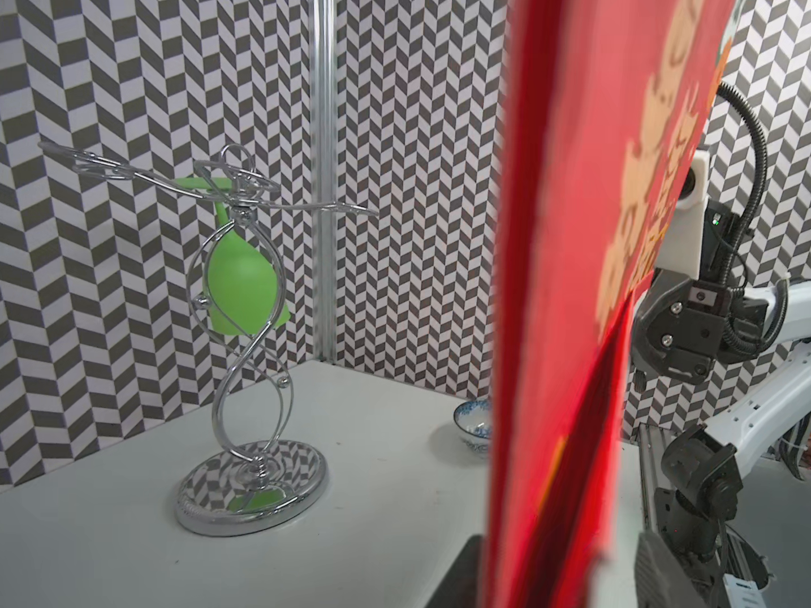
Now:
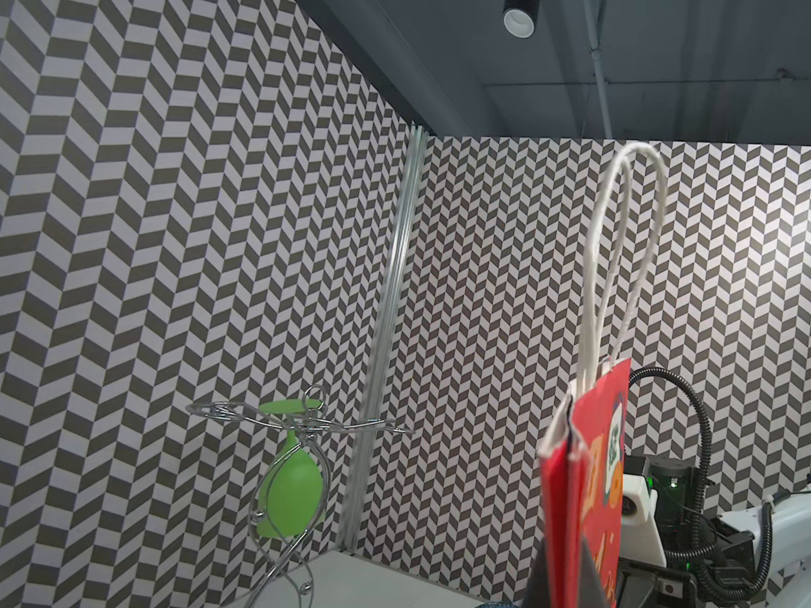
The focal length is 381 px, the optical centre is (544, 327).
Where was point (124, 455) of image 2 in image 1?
[6, 235]
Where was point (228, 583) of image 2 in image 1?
[203, 386]
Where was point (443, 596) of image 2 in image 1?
[429, 396]
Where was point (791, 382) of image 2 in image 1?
[802, 183]
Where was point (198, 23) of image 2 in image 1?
out of view
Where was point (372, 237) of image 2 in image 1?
out of view
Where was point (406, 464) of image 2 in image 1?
[378, 278]
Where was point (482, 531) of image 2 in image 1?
[464, 342]
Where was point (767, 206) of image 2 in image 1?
out of view
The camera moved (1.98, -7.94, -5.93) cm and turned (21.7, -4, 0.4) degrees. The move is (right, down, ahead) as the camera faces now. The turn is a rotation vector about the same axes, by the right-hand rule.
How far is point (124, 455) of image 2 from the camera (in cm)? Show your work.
In image 1: (6, 235)
Lens distortion: small, but non-square pixels can throw off triangulation
Depth ≈ 48.8 cm
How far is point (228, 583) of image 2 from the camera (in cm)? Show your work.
In image 1: (203, 386)
Lens distortion: small, but non-square pixels can throw off triangulation
Depth ≈ 63.4 cm
